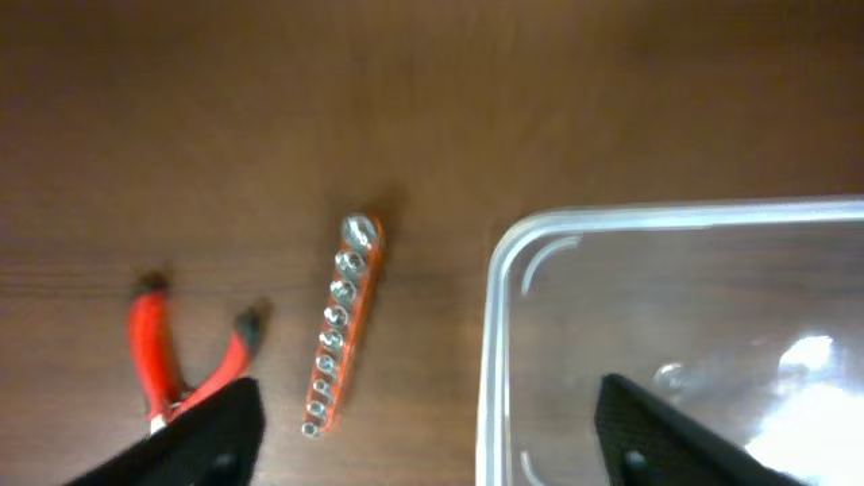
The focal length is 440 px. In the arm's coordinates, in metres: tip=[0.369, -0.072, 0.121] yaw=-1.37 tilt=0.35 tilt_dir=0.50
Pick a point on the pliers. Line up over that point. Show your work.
Pliers: pixel (169, 393)
Spot straight below the gripper: (461, 279)
Gap right in the image ≈ -0.167 m
Gap up in the image ≈ -0.072 m
Image right, in the arm's axes = (cos(yaw), sin(yaw)) = (cos(-1.37), sin(-1.37)) = (0.199, -0.980)
Image up, in the arm's axes = (-sin(yaw), cos(yaw)) = (0.980, 0.199)
Move = gap right × image right + gap up × image up = -0.167 × (0.199, -0.980) + (-0.072) × (0.980, 0.199) = (-0.104, 0.149) m
Target = tip + move = (0.369, -0.072) + (-0.104, 0.149) = (0.265, 0.077) m
Distance to move = √((-0.104)² + 0.149²) = 0.182 m
Lined up already (within 0.02 m)? 0.182 ≥ 0.02, so no
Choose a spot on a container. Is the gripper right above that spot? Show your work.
Container: pixel (697, 299)
Spot straight below the gripper: (461, 279)
Gap right in the image ≈ 0.117 m
Gap up in the image ≈ -0.006 m
Image right, in the arm's axes = (cos(yaw), sin(yaw)) = (cos(-1.37), sin(-1.37)) = (0.199, -0.980)
Image up, in the arm's axes = (-sin(yaw), cos(yaw)) = (0.980, 0.199)
Move = gap right × image right + gap up × image up = 0.117 × (0.199, -0.980) + (-0.006) × (0.980, 0.199) = (0.017, -0.116) m
Target = tip + move = (0.369, -0.072) + (0.017, -0.116) = (0.386, -0.188) m
Distance to move = √(0.017² + (-0.116)²) = 0.117 m
Lined up (within 0.02 m)? 0.117 ≥ 0.02, so no
